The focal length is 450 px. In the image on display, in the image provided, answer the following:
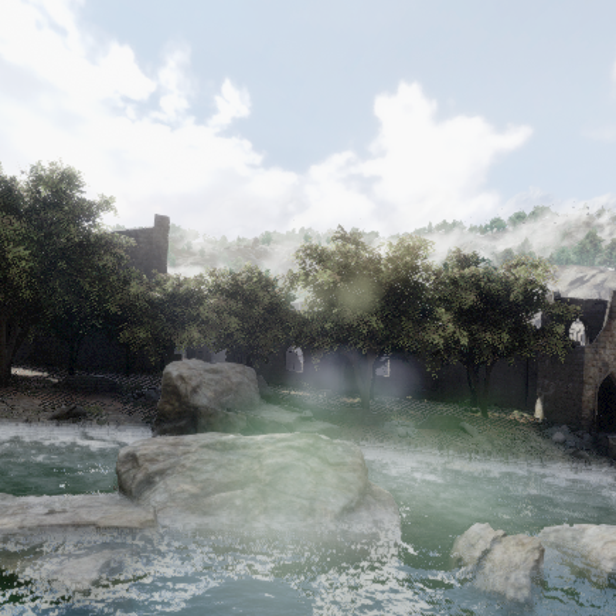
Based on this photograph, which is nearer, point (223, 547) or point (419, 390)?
point (223, 547)

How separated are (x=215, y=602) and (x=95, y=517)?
11.7 ft

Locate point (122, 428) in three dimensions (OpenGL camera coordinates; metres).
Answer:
(-8.66, -5.82, -21.81)

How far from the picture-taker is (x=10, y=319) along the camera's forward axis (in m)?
25.8

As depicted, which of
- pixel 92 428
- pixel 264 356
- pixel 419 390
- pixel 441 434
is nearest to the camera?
pixel 92 428

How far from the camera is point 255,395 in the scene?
25724mm

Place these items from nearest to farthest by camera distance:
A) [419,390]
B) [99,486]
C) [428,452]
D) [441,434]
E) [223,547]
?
[223,547], [99,486], [428,452], [441,434], [419,390]

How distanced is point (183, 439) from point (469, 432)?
63.3 ft

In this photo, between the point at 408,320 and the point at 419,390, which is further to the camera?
the point at 419,390

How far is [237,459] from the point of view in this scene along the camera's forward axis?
13.8m

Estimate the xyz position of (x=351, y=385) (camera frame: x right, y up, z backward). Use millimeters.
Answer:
(4325, -7644, -42567)

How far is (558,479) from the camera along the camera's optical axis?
873 inches

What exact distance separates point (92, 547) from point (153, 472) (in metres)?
2.78

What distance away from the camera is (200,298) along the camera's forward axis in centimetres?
2963

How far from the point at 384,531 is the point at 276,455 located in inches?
156

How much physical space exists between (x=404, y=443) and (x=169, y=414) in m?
12.8

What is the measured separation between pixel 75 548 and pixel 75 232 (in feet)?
59.6

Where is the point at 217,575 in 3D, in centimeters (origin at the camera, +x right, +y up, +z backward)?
(-230, -696, -1150)

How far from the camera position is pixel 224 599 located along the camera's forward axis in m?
10.9

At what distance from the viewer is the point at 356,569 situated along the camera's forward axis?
1210 centimetres

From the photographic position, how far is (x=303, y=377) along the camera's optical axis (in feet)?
139

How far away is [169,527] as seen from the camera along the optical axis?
38.5ft

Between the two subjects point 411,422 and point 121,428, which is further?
point 411,422
